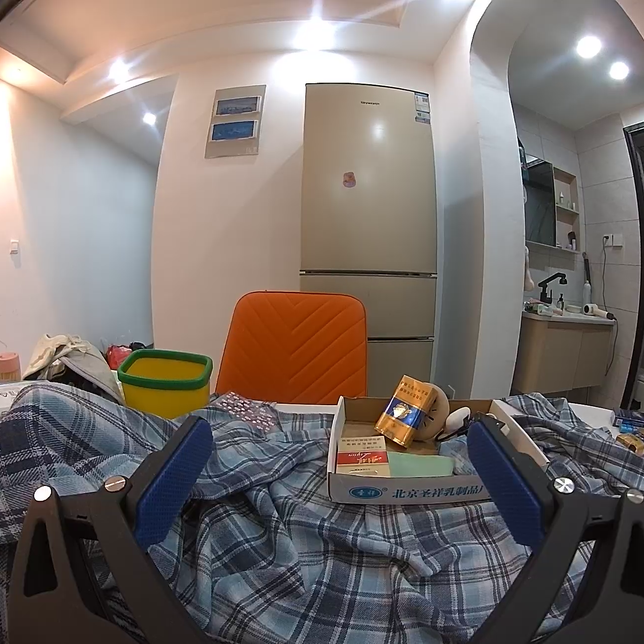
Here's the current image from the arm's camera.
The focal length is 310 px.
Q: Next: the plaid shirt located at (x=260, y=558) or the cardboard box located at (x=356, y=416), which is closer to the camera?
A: The nearer one is the plaid shirt.
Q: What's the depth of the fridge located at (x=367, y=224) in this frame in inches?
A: The depth is 41.7 inches.
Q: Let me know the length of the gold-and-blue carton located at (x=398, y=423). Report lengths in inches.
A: It's 3.3 inches long.
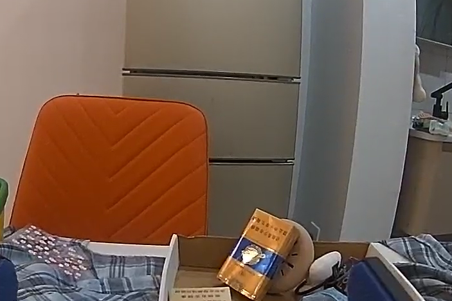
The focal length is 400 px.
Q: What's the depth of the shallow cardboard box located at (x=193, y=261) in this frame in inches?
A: The depth is 17.2 inches.
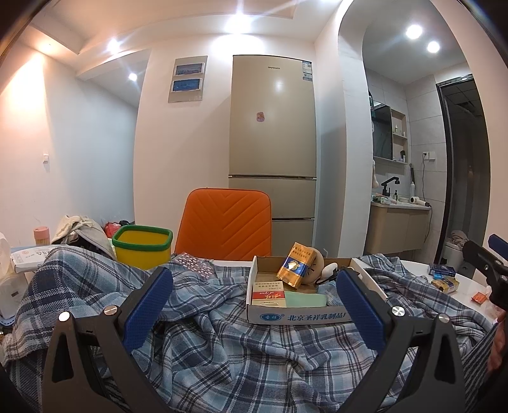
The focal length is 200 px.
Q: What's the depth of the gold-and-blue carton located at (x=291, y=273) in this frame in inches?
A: The depth is 14.9 inches.
